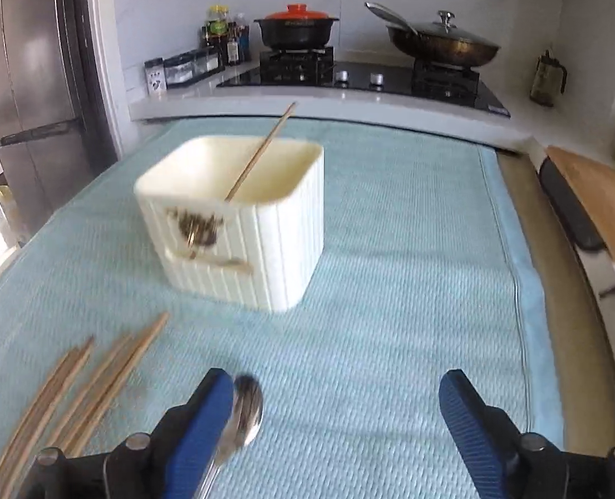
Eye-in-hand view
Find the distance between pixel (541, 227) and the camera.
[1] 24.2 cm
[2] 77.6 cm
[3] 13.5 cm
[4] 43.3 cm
4
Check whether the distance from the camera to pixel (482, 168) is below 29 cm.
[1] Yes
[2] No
2
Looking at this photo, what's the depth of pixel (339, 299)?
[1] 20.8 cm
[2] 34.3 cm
2
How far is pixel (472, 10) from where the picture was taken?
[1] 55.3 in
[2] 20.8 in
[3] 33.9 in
3
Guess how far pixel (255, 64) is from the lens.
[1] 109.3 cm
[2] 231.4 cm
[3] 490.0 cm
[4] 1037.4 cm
1
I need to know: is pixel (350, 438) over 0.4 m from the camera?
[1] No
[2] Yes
1
